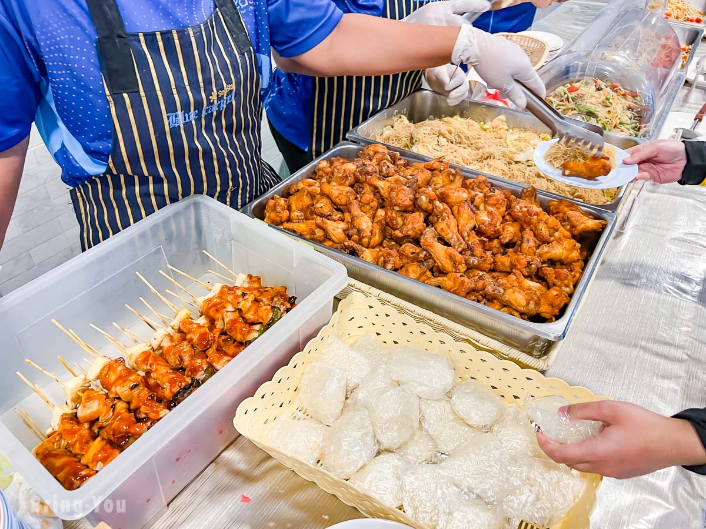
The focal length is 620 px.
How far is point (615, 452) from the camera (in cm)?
61.8
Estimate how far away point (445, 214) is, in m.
0.947
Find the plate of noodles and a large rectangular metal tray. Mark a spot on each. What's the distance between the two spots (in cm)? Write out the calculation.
Plate of noodles: at (583, 166), depth ≈ 102.7 cm
Large rectangular metal tray: at (440, 297), depth ≈ 82.8 cm
Offset in the image plane ≈ 33.8 cm
Depth offset = 102.7 - 82.8 = 19.9 cm
Distance = sqrt(offset in the image plane^2 + depth offset^2) = sqrt(33.8^2 + 19.9^2) = 39.2 cm
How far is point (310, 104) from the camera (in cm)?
135.7
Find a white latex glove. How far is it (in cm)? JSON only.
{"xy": [498, 63], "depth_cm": 113.8}
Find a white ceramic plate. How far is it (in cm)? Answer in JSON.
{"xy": [578, 182], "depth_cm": 101.5}
